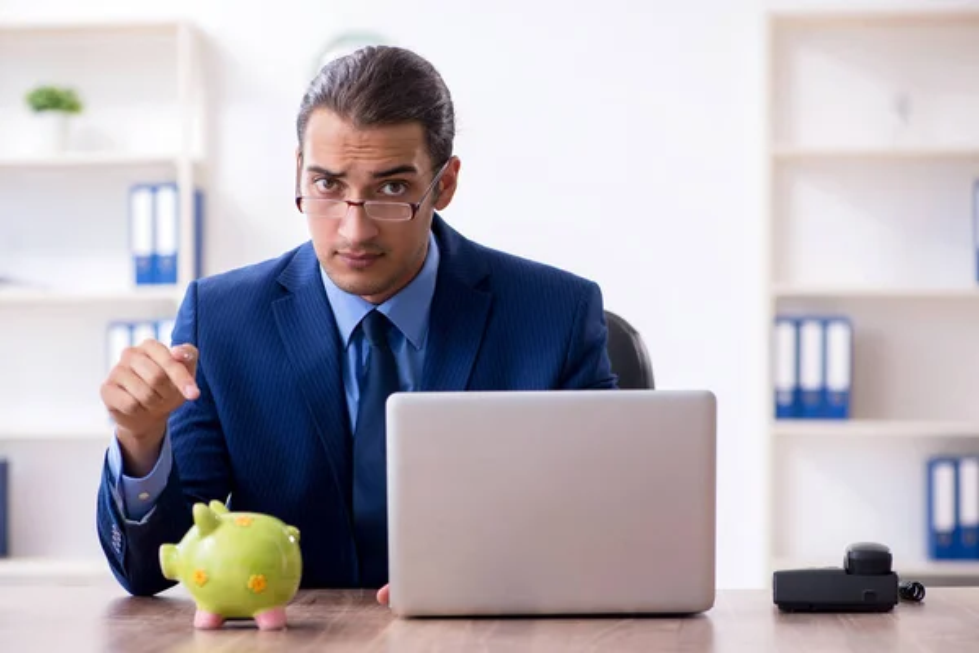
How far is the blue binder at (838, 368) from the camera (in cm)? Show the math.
Opposite edges: (838, 317), (838, 418)
Real size parallel to the image plane ≈ 27.6 cm
Size in pixels = 418 - 317 = 101 px
Focal length ≈ 1400 px
Distance from the camera = focal length · real size / size in pixels = 1400 · 27.6 / 101 = 382.6 cm
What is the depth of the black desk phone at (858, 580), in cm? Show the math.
Opposite edges: (772, 586), (924, 586)
Real size parallel to the image plane ≈ 16.1 cm
Size in pixels = 924 - 772 = 152 px
Distance from the camera = focal length · real size / size in pixels = 1400 · 16.1 / 152 = 148.3 cm
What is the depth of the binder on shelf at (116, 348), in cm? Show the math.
Opposite edges: (112, 322), (112, 368)
Real size parallel to the image plane ≈ 13.3 cm
Size in pixels = 368 - 322 = 46 px
Distance from the camera = focal length · real size / size in pixels = 1400 · 13.3 / 46 = 404.8 cm
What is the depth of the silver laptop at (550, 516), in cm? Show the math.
Opposite edges: (388, 502), (715, 502)
Real size parallel to the image plane ≈ 32.6 cm
Size in pixels = 715 - 388 = 327 px
Distance from the camera = focal length · real size / size in pixels = 1400 · 32.6 / 327 = 139.6 cm
